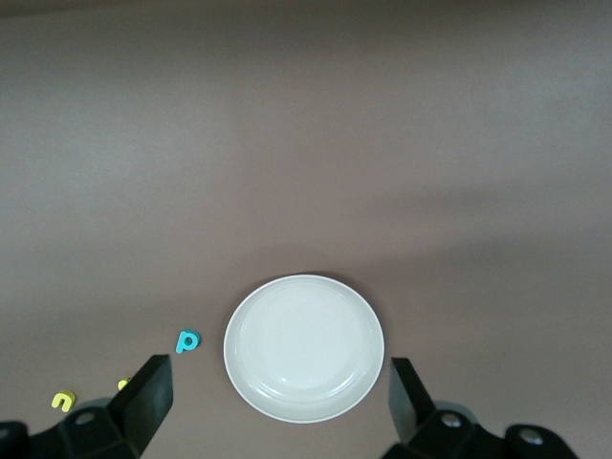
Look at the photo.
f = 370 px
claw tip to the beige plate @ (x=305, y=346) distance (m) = 0.32
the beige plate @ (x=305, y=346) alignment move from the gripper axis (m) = right 0.01 and down 0.12
